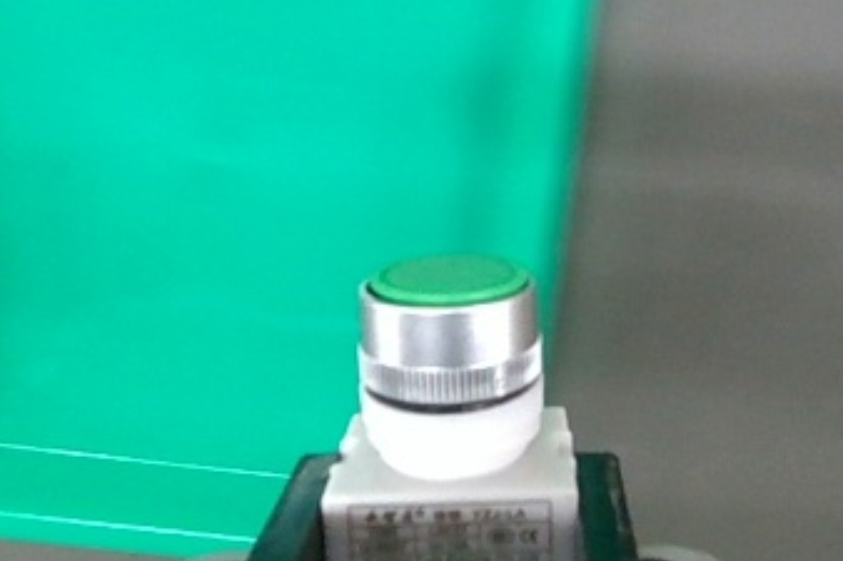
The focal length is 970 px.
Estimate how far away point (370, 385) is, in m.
0.15
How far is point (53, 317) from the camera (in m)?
0.39
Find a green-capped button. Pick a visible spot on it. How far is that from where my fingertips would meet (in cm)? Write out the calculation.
Where the fingertips would meet: at (460, 550), depth ≈ 16.4 cm
Green-capped button: at (455, 280), depth ≈ 14.9 cm
Ahead = object depth - fingertip depth = 14.9 - 16.4 = -1.5 cm
Right of the fingertips ≈ 0.0 cm
Down from the fingertips ≈ -4.8 cm
Straight-line distance = sqrt(ahead^2 + right^2 + down^2) = sqrt((-1.5)^2 + 0.0^2 + (-4.8)^2) = 5.0 cm
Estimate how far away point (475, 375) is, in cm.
13.9
